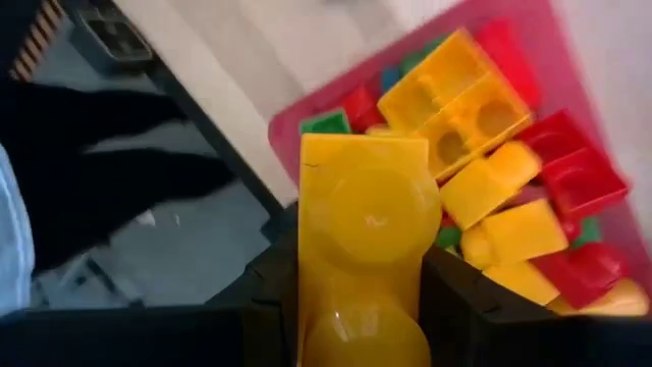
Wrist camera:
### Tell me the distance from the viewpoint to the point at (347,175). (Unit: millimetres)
76 mm

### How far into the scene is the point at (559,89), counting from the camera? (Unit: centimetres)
23.8 cm

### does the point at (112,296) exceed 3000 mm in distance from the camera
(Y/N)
N

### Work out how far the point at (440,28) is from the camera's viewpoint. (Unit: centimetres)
24.5 cm

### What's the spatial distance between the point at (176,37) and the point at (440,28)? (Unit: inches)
9.1 in

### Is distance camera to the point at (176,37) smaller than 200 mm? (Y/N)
N

